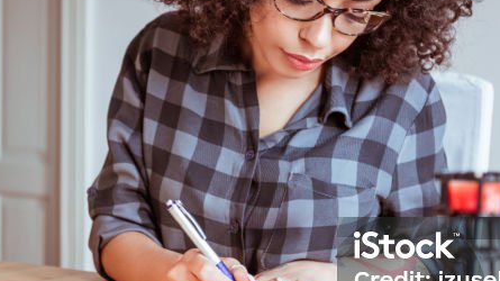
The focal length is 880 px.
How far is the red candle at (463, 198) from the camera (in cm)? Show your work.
Edge pixels: (463, 179), (463, 213)
Real size ≈ 2.4 cm
Size in the image = 213 − 179 = 34 px
Depth = focal length × real size ÷ size in the image = 880 × 2.4 ÷ 34 = 62.1 cm
